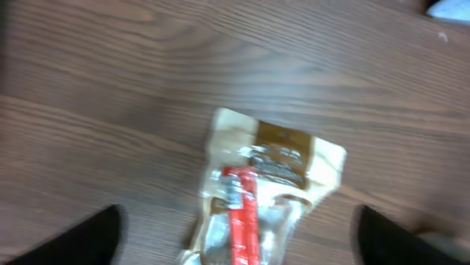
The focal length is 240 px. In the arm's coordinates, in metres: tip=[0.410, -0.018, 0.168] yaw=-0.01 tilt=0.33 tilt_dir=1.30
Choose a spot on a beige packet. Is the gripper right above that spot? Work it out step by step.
Beige packet: at (297, 161)
Going straight down, the gripper lands at: (221, 144)
Gap right in the image ≈ 0.082 m
Gap up in the image ≈ -0.017 m
Image right, in the arm's axes = (cos(yaw), sin(yaw)) = (cos(-0.01), sin(-0.01)) = (1.000, -0.010)
Image up, in the arm's axes = (-sin(yaw), cos(yaw)) = (0.010, 1.000)
Move = gap right * image right + gap up * image up = 0.082 * (1.000, -0.010) + (-0.017) * (0.010, 1.000) = (0.082, -0.018) m
Goal = tip + move = (0.410, -0.018) + (0.082, -0.018) = (0.492, -0.036) m
Length of the move = sqrt(0.082^2 + (-0.018)^2) = 0.084 m
Lined up (within 0.02 m)? 0.084 >= 0.02, so no
